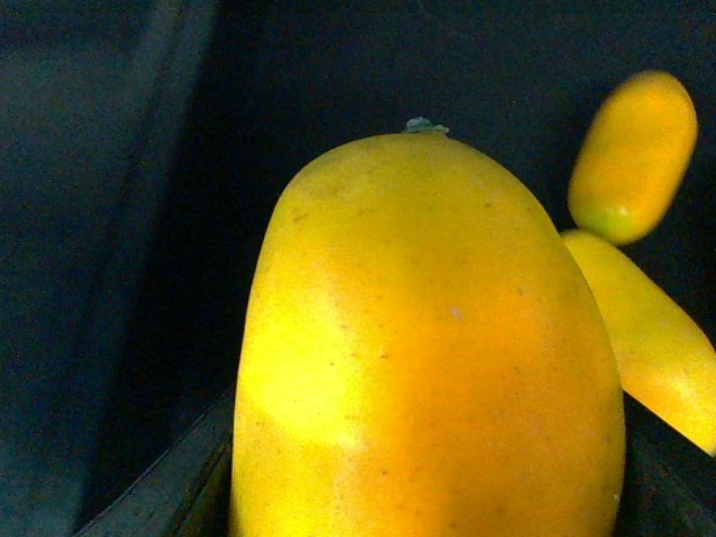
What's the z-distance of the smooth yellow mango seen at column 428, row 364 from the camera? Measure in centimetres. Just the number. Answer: 6.4
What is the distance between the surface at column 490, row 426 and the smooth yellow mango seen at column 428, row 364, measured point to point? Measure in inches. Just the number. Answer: 0.4
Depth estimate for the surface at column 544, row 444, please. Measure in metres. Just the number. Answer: 0.065
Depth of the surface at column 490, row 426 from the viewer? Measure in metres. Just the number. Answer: 0.064
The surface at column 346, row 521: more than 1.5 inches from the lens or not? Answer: Yes
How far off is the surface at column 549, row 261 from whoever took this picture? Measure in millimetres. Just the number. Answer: 74
